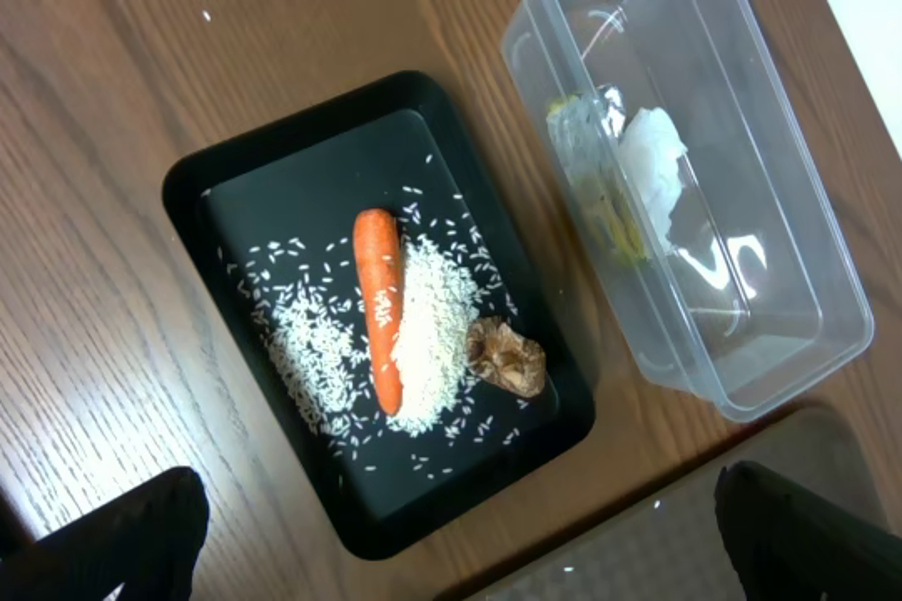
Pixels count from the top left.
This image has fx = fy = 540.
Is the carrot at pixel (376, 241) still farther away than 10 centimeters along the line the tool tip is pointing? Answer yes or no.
yes
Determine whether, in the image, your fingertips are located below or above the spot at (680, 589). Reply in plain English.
In the image, the fingertips are above the spot at (680, 589).
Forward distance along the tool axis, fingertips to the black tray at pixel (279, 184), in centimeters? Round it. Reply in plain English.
The axial distance from the jaws to the black tray at pixel (279, 184) is 29 centimeters.
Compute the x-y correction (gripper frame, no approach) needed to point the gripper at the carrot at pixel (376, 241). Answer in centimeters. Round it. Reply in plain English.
The in-plane displacement from the gripper axis to the carrot at pixel (376, 241) amounts to 6 centimeters left and 5 centimeters down.
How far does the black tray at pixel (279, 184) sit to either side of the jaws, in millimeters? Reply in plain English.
Seen from the wrist camera, the black tray at pixel (279, 184) is offset from the fingertips by 123 millimeters left.
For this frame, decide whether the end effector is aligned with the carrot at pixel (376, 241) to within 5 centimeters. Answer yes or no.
no
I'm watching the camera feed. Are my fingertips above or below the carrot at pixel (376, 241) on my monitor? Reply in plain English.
The fingertips appear below the carrot at pixel (376, 241) in the photo.
